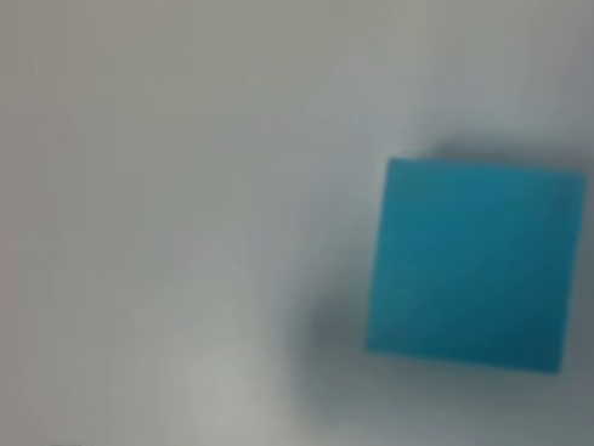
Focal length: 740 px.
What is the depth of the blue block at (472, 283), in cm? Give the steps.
Real span ~ 4.0 cm
Edges: (463, 361), (486, 165)
Span in pixels = sqrt((486 - 463)**2 + (361 - 165)**2) = 197 px
Distance = focal length * real span / span in pixels = 740 * 4.0 / 197 = 15.0 cm
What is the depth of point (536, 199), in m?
0.149
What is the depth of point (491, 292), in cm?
15.0
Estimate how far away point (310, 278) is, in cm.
19.7
